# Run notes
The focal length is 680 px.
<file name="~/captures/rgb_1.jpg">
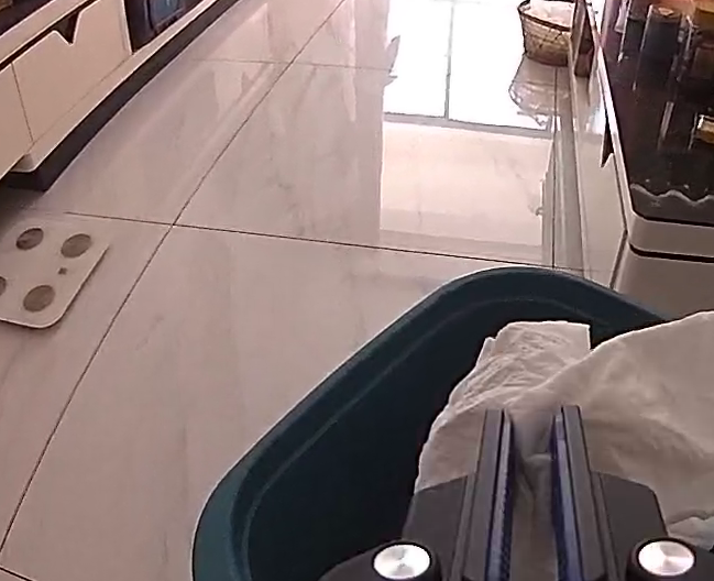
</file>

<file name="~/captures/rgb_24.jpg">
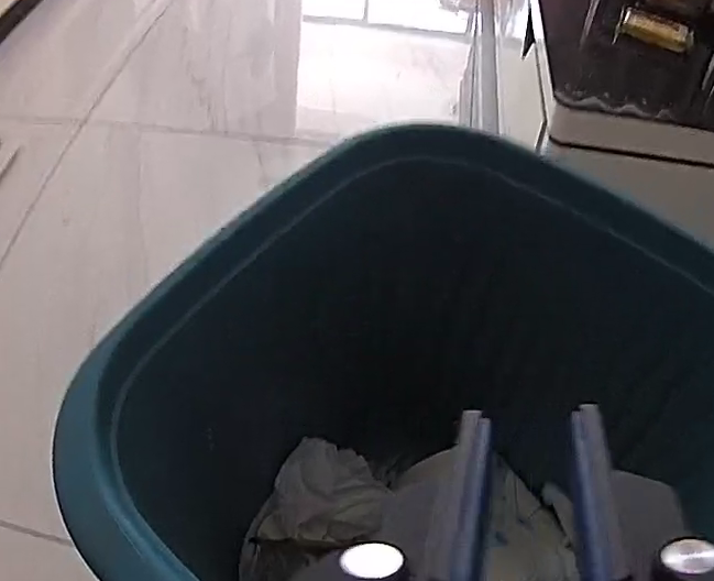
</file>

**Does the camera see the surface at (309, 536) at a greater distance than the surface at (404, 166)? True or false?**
True.

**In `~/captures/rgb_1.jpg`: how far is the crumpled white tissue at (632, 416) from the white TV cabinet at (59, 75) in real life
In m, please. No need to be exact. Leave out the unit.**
1.7

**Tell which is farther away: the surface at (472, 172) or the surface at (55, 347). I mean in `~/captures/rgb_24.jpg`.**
surface at (55, 347)

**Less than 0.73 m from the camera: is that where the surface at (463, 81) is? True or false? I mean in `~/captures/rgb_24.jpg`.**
False.

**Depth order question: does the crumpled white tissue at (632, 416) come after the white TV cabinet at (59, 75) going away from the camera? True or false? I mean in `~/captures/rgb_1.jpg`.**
False.

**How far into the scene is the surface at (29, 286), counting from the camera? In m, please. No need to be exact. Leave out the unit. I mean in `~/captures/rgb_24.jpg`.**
1.0

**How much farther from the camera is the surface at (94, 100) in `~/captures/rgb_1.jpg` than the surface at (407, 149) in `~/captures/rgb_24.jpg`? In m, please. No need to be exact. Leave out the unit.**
1.4

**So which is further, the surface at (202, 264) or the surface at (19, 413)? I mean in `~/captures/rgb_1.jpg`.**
surface at (202, 264)

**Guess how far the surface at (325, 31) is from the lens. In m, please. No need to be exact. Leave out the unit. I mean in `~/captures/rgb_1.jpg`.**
2.2

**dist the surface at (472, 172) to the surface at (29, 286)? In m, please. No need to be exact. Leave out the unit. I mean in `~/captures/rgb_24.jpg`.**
1.0

